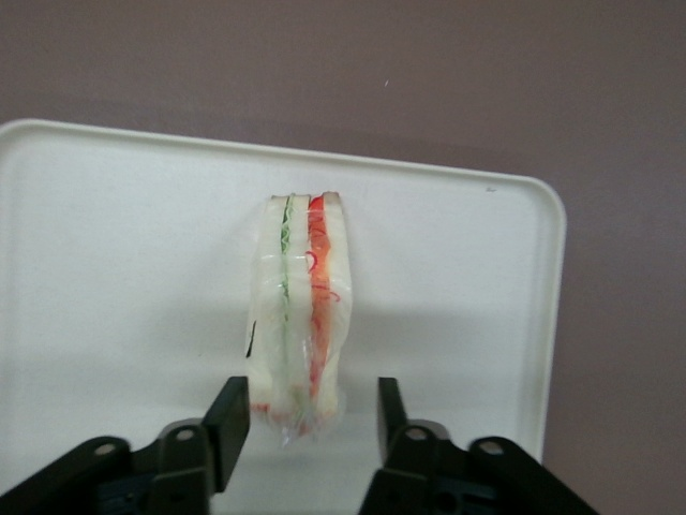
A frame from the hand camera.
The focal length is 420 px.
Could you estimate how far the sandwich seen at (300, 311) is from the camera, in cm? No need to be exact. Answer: It's 21cm away.
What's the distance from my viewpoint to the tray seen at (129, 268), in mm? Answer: I'd estimate 259mm.
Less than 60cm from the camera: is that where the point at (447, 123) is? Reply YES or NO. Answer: YES
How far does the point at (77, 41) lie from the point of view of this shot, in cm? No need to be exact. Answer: Depth: 25cm.
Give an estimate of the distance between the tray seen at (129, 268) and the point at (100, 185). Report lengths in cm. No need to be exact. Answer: approx 5cm
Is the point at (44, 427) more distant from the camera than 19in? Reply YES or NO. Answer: NO
